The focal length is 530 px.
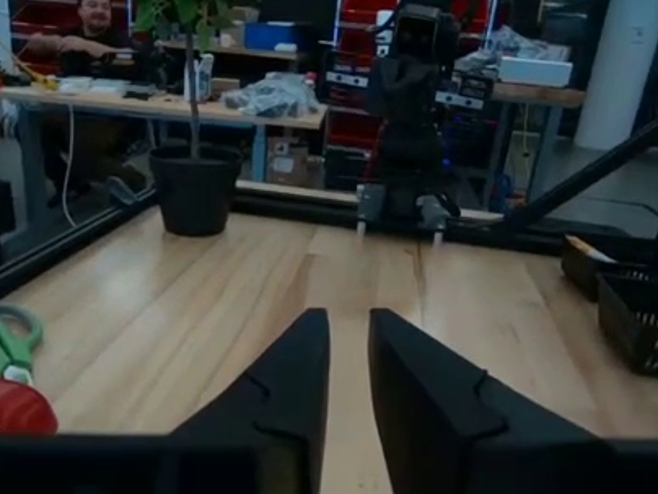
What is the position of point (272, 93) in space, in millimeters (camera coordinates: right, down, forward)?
(-253, -683, 2341)

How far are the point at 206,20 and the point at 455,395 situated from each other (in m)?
0.576

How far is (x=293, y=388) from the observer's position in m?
0.070

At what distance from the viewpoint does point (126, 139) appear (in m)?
3.057

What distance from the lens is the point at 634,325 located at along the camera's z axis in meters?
0.469

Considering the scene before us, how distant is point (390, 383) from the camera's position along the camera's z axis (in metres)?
0.087

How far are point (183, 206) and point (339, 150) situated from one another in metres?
3.227

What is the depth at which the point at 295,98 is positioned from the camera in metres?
2.287

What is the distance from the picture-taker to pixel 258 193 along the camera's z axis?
2.669 feet

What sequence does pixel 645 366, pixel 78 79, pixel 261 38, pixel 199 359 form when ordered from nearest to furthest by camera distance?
pixel 199 359
pixel 645 366
pixel 78 79
pixel 261 38

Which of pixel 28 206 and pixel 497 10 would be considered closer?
pixel 28 206

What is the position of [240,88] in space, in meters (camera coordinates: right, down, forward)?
(-0.421, -0.745, 2.467)

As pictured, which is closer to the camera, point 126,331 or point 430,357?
point 430,357

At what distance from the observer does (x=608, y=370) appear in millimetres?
471

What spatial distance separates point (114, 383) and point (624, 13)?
5.247 meters

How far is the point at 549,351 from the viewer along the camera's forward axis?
1.621 ft

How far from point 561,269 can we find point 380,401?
2.185ft
